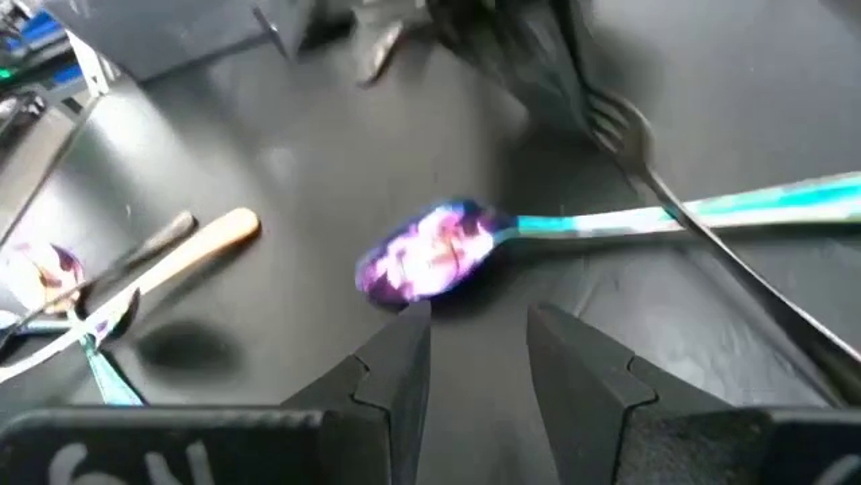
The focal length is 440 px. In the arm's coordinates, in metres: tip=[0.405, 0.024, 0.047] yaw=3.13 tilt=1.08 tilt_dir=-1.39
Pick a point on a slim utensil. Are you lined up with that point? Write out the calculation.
Slim utensil: at (234, 227)
Spot straight below the gripper: (515, 388)
Offset right in the image ≈ -0.134 m
Offset up in the image ≈ 0.096 m
Image right, in the arm's axes = (cos(yaw), sin(yaw)) = (cos(3.13), sin(3.13)) = (-1.000, 0.012)
Image up, in the arm's axes = (-sin(yaw), cos(yaw)) = (-0.012, -1.000)
Move = offset right × image right + offset up × image up = -0.134 × (-1.000, 0.012) + 0.096 × (-0.012, -1.000) = (0.133, -0.098) m
Goal = tip + move = (0.405, 0.024) + (0.133, -0.098) = (0.538, -0.074) m
Distance to move = √(0.133² + (-0.098)²) = 0.165 m
Lined up (within 0.02 m)? 0.165 ≥ 0.02, so no
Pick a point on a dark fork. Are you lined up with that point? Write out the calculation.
Dark fork: at (620, 130)
Spot straight below the gripper: (515, 388)
Offset right in the image ≈ 0.061 m
Offset up in the image ≈ 0.107 m
Image right, in the arm's axes = (cos(yaw), sin(yaw)) = (cos(3.13), sin(3.13)) = (-1.000, 0.012)
Image up, in the arm's axes = (-sin(yaw), cos(yaw)) = (-0.012, -1.000)
Move = offset right × image right + offset up × image up = 0.061 × (-1.000, 0.012) + 0.107 × (-0.012, -1.000) = (-0.062, -0.106) m
Goal = tip + move = (0.405, 0.024) + (-0.062, -0.106) = (0.343, -0.082) m
Distance to move = √((-0.062)² + (-0.106)²) = 0.123 m
Lined up (within 0.02 m)? 0.123 ≥ 0.02, so no
